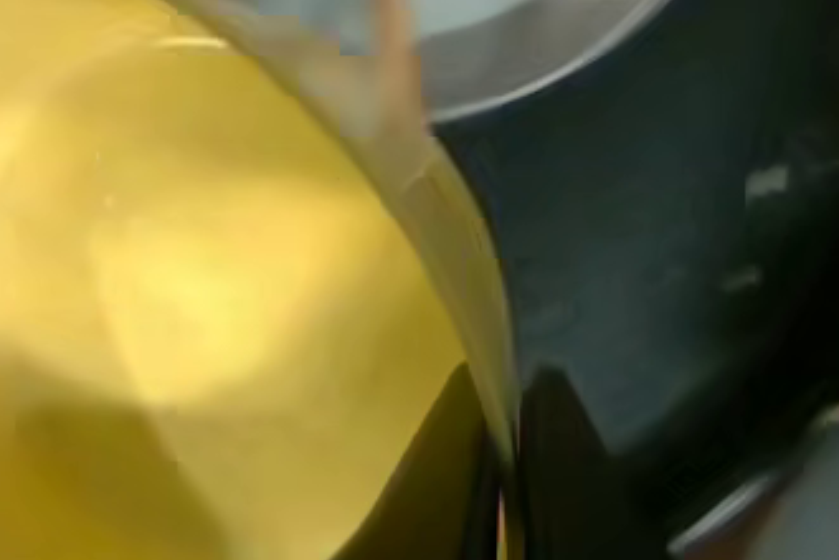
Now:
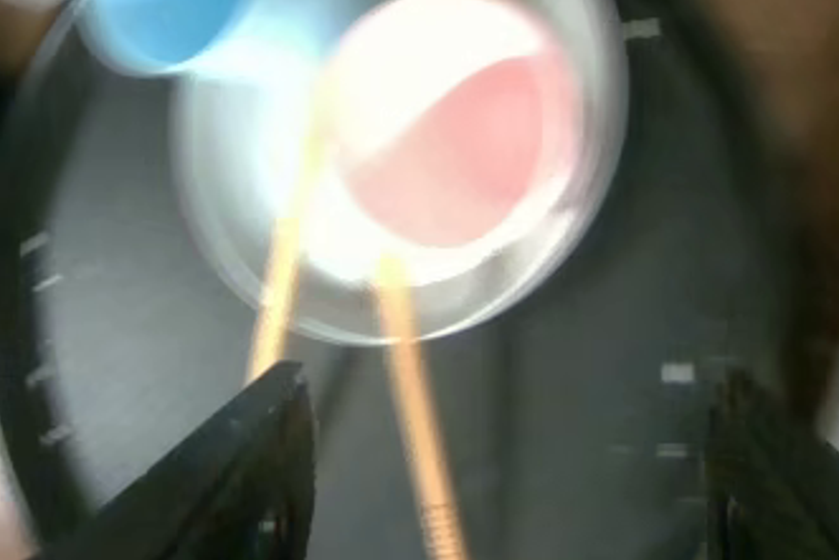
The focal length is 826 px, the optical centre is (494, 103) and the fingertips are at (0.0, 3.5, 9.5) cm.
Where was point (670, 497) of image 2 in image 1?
[734, 334]
